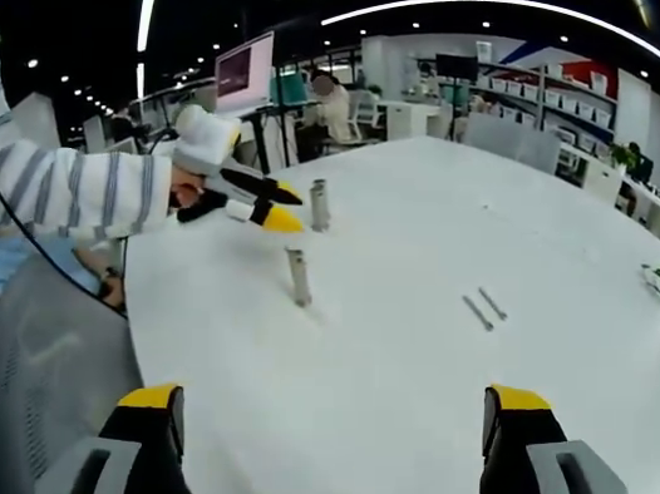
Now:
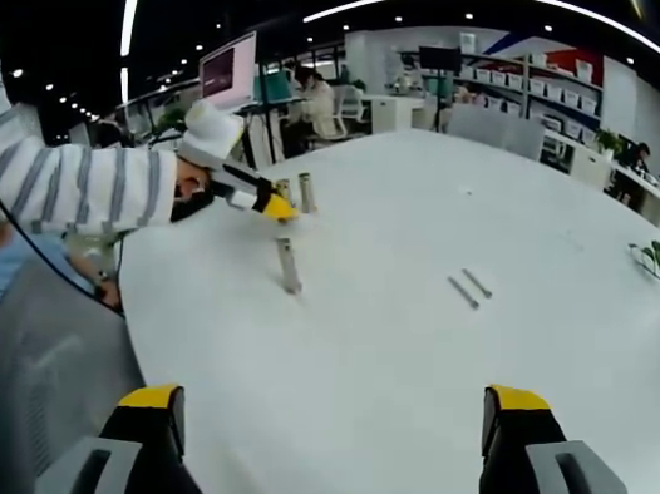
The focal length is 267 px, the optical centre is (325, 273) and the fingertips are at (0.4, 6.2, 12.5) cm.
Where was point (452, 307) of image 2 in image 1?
[465, 326]
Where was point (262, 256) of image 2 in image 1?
[272, 266]
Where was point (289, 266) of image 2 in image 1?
[300, 278]
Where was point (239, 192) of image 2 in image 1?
[232, 202]
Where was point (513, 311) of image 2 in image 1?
[527, 330]
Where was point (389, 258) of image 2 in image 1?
[403, 273]
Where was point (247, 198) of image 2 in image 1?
[243, 209]
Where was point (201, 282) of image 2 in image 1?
[207, 289]
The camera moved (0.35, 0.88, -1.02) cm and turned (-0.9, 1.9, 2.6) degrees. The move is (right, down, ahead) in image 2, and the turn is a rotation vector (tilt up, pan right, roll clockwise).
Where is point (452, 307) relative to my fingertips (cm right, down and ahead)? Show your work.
In image 1: (465, 326)
Lens distortion: too large to triangulate
Depth by eye ≈ 25.0 cm
Right of the camera ≈ 13.0 cm
Down from the camera ≈ 3.5 cm
From the fingertips = (right, down, depth) - fingertips = (13.0, 3.5, 25.0) - (0.4, 6.2, 12.5) = (12.6, -2.7, 12.5) cm
Between the fingers? no
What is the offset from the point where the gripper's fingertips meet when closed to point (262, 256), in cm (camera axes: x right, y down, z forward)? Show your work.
In image 1: (272, 266)
Lens distortion: small
Corrected for the turn = (272, 266) rotated by (0.9, -1.9, -2.6) degrees = (262, 264)
Shift in y = 264 - 256 = 8 px, too small to triangulate
Depth by eye ≈ 34.7 cm
Right of the camera = (x - centre x) · depth / focal length = (262 - 325) · 34.7 / 267 = -8.2 cm
Down from the camera = (y - centre y) · depth / focal length = (256 - 273) · 34.7 / 267 = -2.2 cm
From the fingertips = (right, down, depth) - fingertips = (-8.2, -2.2, 34.7) - (0.4, 6.2, 12.5) = (-8.6, -8.4, 22.2) cm
Between the fingers? no
